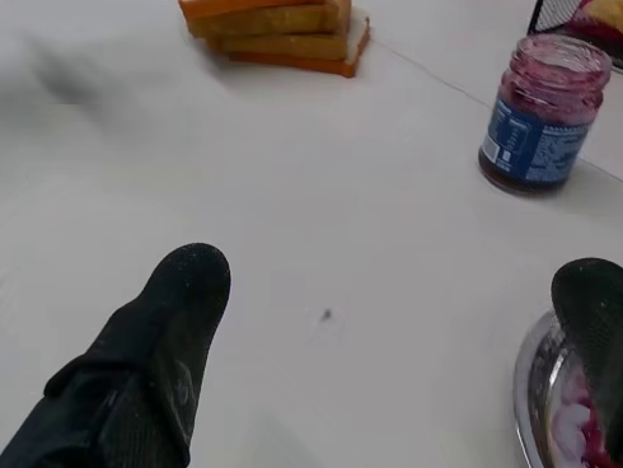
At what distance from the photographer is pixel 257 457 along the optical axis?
0.179 meters

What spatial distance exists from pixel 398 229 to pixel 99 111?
226 millimetres

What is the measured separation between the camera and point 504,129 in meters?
0.285

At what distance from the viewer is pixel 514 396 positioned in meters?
0.180

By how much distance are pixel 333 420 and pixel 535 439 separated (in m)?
0.073

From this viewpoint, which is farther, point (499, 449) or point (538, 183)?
point (538, 183)

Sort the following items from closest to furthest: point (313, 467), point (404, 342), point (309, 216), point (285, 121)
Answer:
point (313, 467)
point (404, 342)
point (309, 216)
point (285, 121)

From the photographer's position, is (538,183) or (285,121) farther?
(285,121)

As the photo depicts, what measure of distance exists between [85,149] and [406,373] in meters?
0.240

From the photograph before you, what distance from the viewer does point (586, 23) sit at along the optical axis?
0.472 metres

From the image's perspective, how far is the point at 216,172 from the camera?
30.3 centimetres

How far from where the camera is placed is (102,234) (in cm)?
26.1

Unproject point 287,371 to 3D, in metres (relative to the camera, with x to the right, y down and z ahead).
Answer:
(-0.010, 0.057, 0.205)

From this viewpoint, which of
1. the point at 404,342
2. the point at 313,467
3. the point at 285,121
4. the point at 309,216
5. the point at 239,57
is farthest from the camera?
the point at 239,57

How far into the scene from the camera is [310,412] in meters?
0.192

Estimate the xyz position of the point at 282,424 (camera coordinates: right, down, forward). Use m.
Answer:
(-0.011, 0.072, 0.188)

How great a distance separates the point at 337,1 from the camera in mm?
440

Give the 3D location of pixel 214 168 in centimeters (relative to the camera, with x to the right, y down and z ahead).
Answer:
(-5.9, -3.9, 30.7)

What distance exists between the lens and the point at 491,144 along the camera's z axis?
0.982 ft

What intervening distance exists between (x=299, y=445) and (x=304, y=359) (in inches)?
1.47

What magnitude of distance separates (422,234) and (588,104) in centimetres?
11.4

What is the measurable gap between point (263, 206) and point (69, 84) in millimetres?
208
